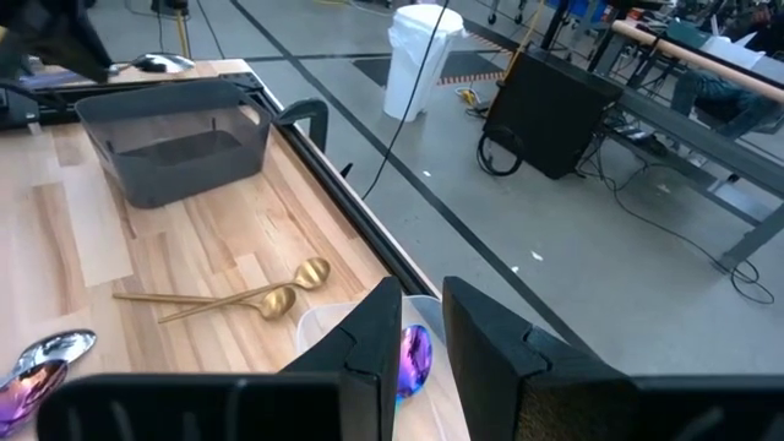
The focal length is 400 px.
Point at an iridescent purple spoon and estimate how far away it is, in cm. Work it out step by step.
Pixel: (414, 337)
Opposite edges: (413, 393), (418, 325)
Size in pixels = √((418 − 413)² + (393 − 325)²) = 68 px
Real size ≈ 6.1 cm
Depth = focal length × real size ÷ size in pixels = 400 × 6.1 ÷ 68 = 35.9 cm
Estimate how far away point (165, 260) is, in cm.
42.9
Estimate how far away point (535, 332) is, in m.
0.07
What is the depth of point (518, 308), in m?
1.59
